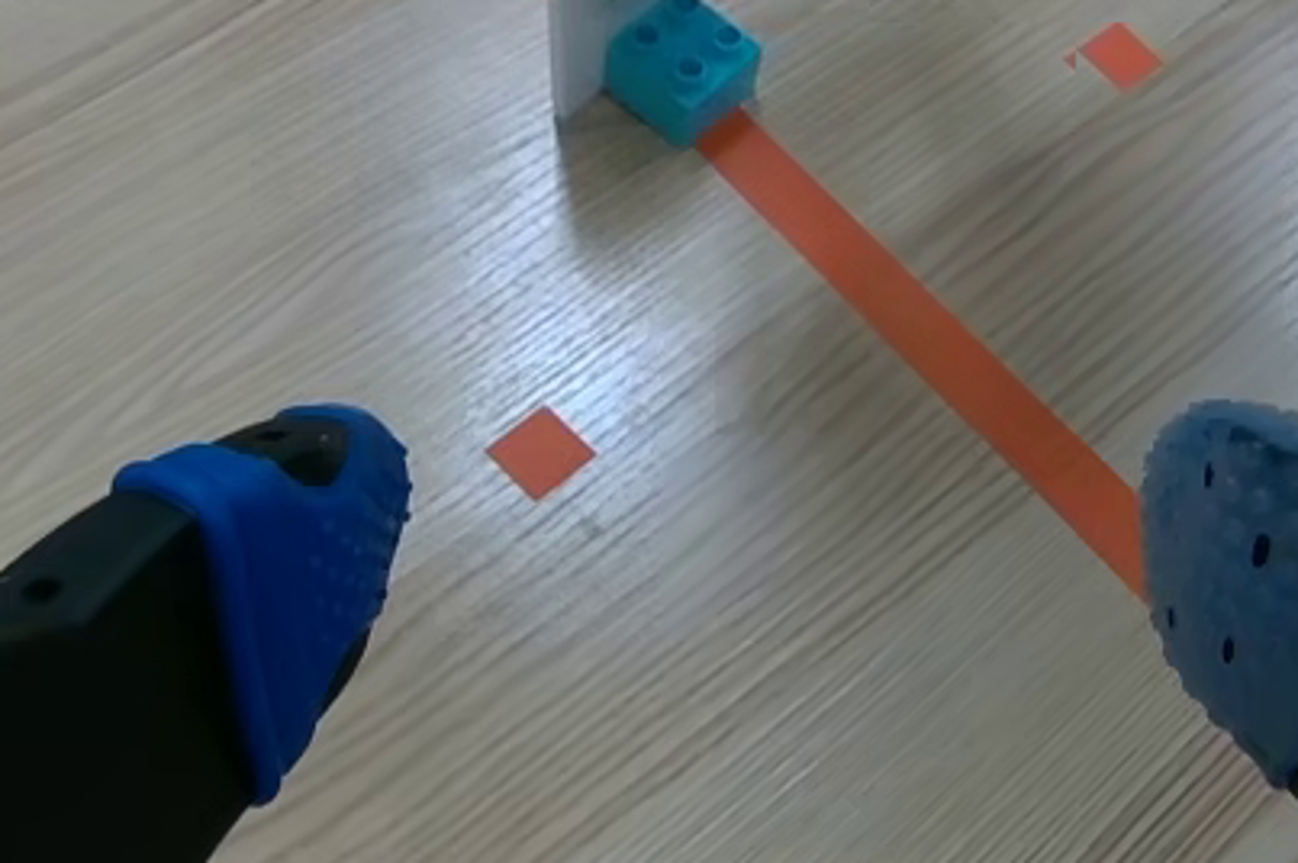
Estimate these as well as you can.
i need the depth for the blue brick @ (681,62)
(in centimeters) 34.6cm
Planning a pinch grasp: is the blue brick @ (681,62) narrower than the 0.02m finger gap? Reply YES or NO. NO
